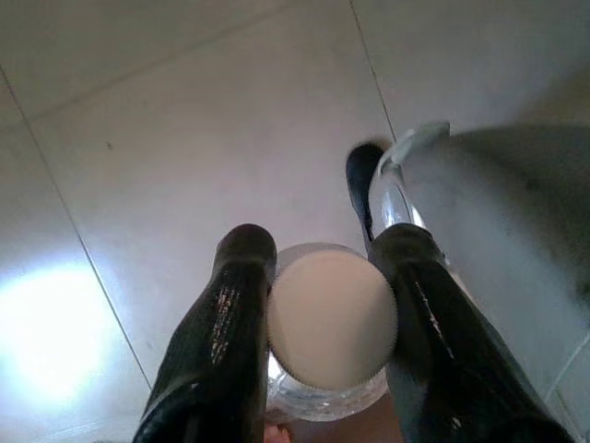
Prompt: I want to know how far the spot at column 60, row 197 is from the camera.
Response: 24.7 inches

Prompt: What's the camera depth reading for the pale round cap located at column 332, row 319?
Response: 3.1 inches

Prompt: checking depth order, the spot at column 319, row 131 or the spot at column 392, row 386 nearer the camera?
Response: the spot at column 392, row 386

